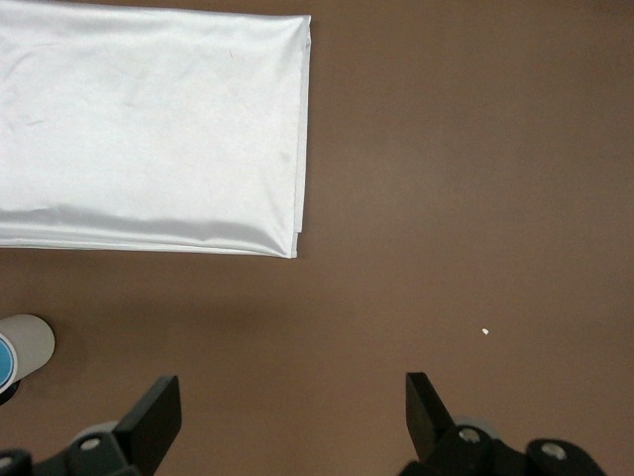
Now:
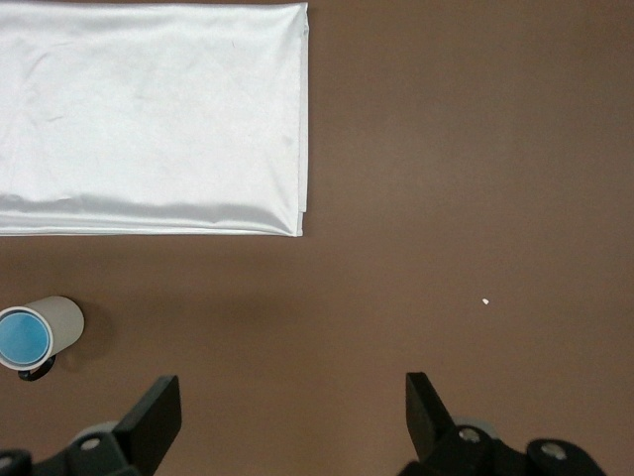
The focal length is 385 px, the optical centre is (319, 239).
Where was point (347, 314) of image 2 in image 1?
[341, 342]
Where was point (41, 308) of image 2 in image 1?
[4, 329]
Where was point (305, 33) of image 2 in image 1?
[307, 46]
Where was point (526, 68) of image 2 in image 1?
[531, 94]
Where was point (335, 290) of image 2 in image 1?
[329, 315]
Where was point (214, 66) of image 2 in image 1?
[210, 76]
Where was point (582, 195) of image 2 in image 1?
[585, 225]
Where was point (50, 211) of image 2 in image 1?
[23, 222]
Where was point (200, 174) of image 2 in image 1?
[190, 188]
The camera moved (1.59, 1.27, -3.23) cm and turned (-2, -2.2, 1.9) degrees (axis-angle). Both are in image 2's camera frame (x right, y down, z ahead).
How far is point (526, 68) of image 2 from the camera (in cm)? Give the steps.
Match in image 1: (531, 94)
Lens distortion: small
Corrected for the turn = (531, 94) rotated by (2, 2.2, -1.9) degrees = (549, 67)
Shift in x = 549 − 526 = 23 px
Pixels from centre = 549 − 319 = 230 px
Depth = (focal length × move right − pixels from centre × move ahead) ÷ shift = (385 × 1.59 − 230 × (-3.23)) ÷ 23 = (612.15 − (-742.9)) ÷ 23 = 1355.05 ÷ 23 = 58.9 cm
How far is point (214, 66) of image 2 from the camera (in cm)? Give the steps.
Match in image 1: (210, 76)
Lens distortion: small
Corrected for the turn = (210, 76) rotated by (2, 2.2, -1.9) degrees = (219, 65)
Shift in x = 219 − 214 = 5 px, too small to triangulate
Depth by eye ≈ 58.9 cm
